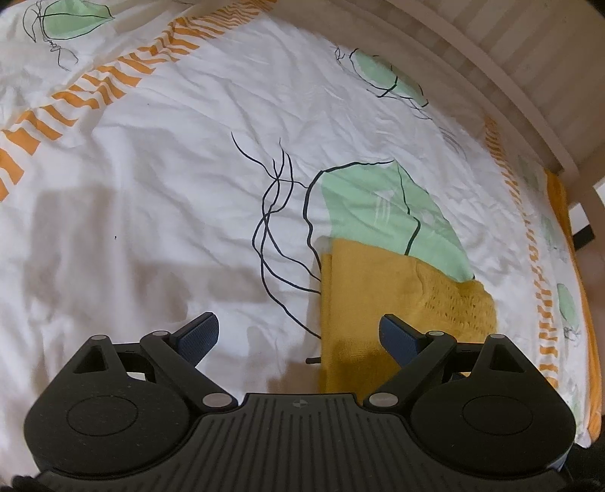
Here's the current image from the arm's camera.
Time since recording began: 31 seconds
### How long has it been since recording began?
It has been 31 seconds since recording began.

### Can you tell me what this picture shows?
A black two-fingered gripper is held over a white sheet printed with green shapes, black lines and orange stripes, with a mustard-yellow piece of fabric lying on it.

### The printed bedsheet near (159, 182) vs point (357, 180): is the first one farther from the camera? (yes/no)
no

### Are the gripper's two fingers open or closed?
They are open, with a wide gap between them.

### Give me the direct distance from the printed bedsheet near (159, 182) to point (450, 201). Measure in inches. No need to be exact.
15 inches

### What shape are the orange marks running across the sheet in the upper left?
They are short, slightly wavy stripes lined up in bands.

